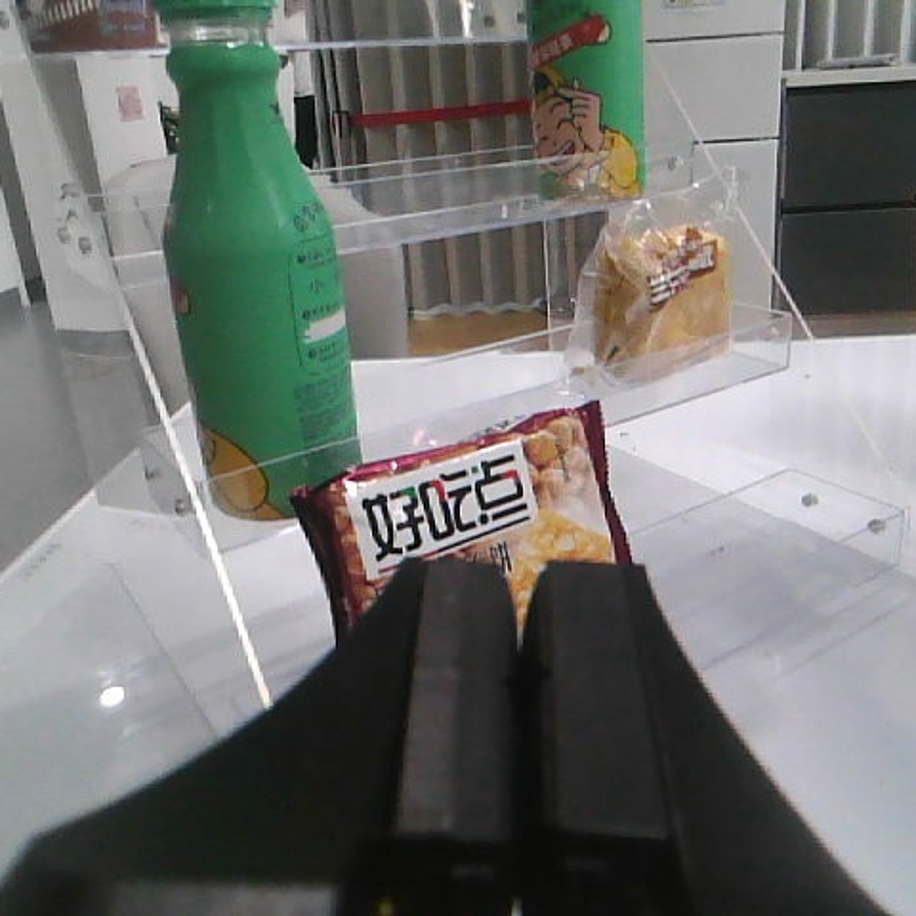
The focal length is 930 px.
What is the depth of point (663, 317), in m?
0.485
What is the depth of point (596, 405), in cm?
42.1
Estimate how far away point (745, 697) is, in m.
0.420
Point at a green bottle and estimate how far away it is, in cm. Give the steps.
Location: (249, 243)
Opposite edges: (169, 268), (332, 240)
Span in the image = √((332 − 169)² + (268 − 240)²) = 165 px
Actual span ≈ 6.2 cm
Depth = focal length × actual span / span in the image = 930 × 6.2 / 165 = 34.9 cm
